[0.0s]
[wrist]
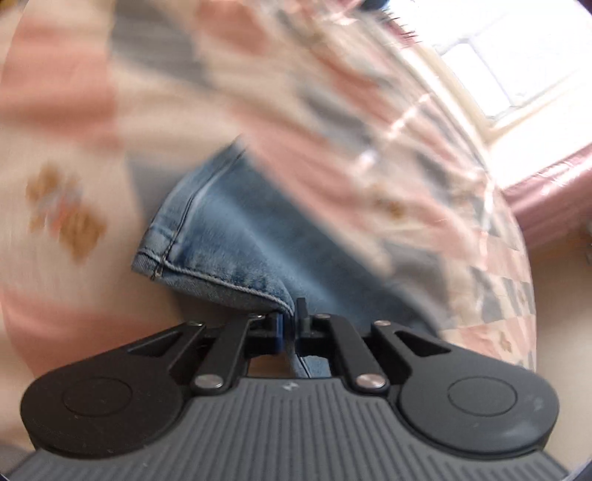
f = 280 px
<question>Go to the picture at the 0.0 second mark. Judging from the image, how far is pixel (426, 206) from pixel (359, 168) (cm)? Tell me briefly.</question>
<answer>Measured point to point, pixel (426, 206) and pixel (359, 168) are 16.2cm apart.</answer>
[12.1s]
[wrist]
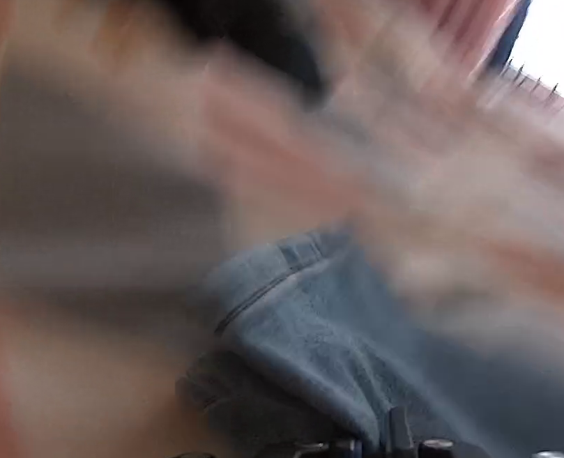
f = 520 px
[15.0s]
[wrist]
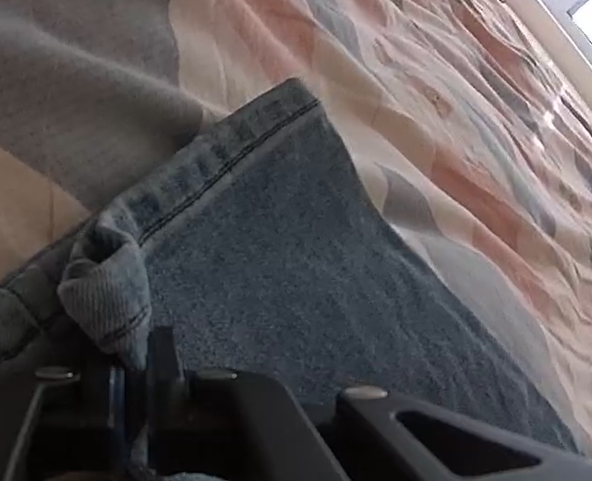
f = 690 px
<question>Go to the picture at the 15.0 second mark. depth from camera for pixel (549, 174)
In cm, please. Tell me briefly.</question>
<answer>In camera coordinates, pixel (549, 174) has a depth of 75.3cm.</answer>
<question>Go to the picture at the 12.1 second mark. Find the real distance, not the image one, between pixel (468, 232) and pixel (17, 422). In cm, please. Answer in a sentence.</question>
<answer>In the real scene, pixel (468, 232) and pixel (17, 422) are separated by 36.1cm, point to point.</answer>
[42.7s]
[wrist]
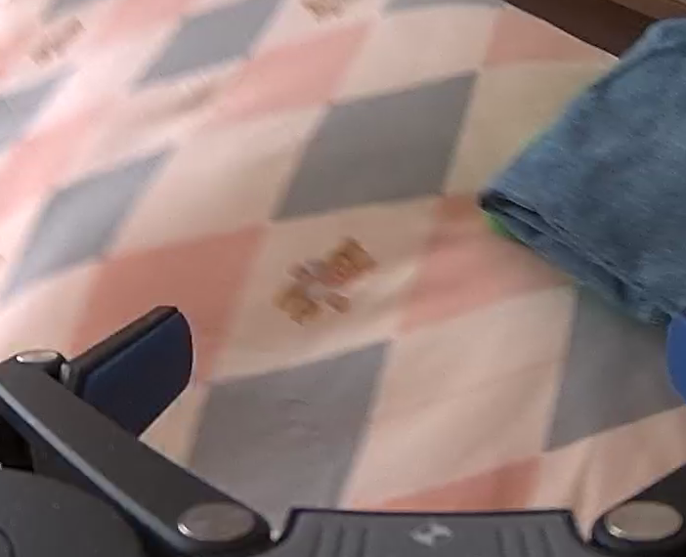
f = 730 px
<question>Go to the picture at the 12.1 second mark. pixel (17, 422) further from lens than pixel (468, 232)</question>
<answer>no</answer>
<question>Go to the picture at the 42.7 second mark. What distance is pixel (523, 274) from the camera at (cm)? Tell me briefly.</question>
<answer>The photo places pixel (523, 274) at a depth of 52.2cm.</answer>
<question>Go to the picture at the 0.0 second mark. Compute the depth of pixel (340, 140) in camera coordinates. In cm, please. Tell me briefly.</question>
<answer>Measured from the camera, pixel (340, 140) is 35.7cm away.</answer>
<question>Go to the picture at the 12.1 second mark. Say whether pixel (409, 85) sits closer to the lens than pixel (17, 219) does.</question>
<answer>no</answer>
